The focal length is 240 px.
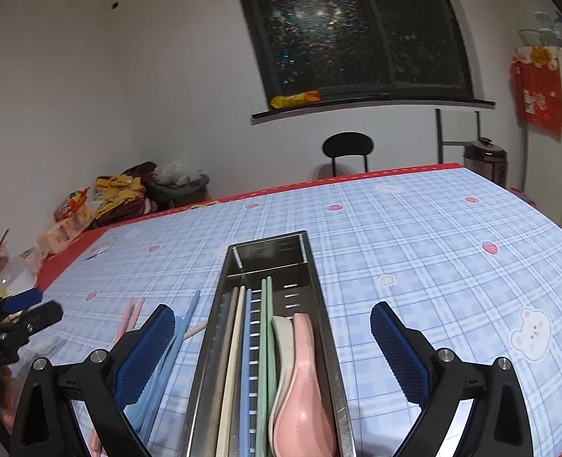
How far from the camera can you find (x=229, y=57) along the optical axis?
3.381 feet

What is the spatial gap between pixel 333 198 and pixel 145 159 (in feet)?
4.172

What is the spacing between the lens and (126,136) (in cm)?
116.3

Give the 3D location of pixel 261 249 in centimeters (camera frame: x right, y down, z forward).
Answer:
(-2.3, 2.5, 29.0)

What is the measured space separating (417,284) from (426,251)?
6.5 centimetres

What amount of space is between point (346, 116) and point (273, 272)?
1.121m

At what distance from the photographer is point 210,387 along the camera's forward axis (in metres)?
0.136

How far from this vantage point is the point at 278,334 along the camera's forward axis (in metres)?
0.186

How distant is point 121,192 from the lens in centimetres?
89.3

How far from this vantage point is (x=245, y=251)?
29.0 centimetres

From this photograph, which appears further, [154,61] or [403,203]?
[154,61]

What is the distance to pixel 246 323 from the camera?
223 millimetres

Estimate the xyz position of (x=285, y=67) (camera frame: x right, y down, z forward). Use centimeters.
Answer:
(3.6, -88.2, 112.9)

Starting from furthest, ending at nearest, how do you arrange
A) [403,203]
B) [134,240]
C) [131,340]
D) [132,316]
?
[134,240], [403,203], [132,316], [131,340]

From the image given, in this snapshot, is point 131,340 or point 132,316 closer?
point 131,340

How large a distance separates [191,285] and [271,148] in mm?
1066

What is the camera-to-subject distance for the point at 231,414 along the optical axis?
0.128m

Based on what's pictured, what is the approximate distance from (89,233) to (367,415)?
924mm

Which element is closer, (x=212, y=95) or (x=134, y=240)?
(x=134, y=240)

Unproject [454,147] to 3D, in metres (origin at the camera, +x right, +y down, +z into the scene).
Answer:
(1.053, -0.495, 1.139)

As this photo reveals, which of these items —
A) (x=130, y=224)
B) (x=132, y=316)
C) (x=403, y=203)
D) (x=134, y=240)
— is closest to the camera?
(x=132, y=316)

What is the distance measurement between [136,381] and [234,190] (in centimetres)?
132.9

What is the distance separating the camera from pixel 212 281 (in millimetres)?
301
